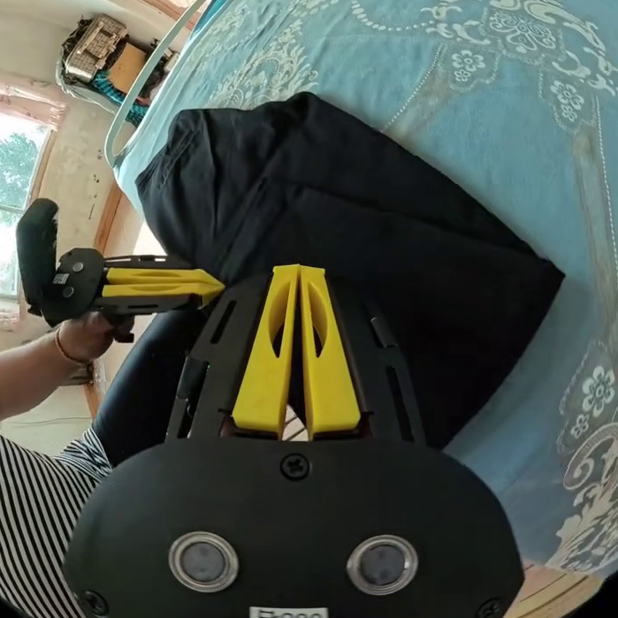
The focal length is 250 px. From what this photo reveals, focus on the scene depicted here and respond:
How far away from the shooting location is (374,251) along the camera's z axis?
226mm

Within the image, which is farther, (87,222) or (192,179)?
(87,222)

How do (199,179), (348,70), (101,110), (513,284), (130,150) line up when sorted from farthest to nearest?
(101,110) > (130,150) > (199,179) > (348,70) > (513,284)

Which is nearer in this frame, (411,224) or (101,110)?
(411,224)

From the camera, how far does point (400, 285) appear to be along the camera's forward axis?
213 mm

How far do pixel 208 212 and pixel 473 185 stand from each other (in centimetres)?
36.5

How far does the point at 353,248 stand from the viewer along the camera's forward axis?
23.7 cm

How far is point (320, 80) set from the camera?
273mm

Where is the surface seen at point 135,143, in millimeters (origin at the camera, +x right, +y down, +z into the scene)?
(-648, -598, 646)

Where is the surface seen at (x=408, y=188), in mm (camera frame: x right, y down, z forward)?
(97, -113, 210)

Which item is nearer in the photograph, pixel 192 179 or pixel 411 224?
pixel 411 224

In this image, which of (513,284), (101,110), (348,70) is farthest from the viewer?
(101,110)

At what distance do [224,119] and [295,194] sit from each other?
0.249m

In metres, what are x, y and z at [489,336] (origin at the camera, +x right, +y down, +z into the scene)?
(0.148, 0.026, 0.174)

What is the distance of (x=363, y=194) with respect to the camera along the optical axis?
235 mm

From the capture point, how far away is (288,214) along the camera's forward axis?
0.279 meters

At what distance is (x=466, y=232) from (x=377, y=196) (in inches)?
3.70

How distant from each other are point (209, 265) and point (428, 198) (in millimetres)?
298

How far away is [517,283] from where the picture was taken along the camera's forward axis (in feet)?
0.534

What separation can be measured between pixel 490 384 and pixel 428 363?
57 mm

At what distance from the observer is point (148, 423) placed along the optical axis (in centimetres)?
34.7

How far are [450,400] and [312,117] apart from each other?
14.20 inches

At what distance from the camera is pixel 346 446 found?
0.053 metres
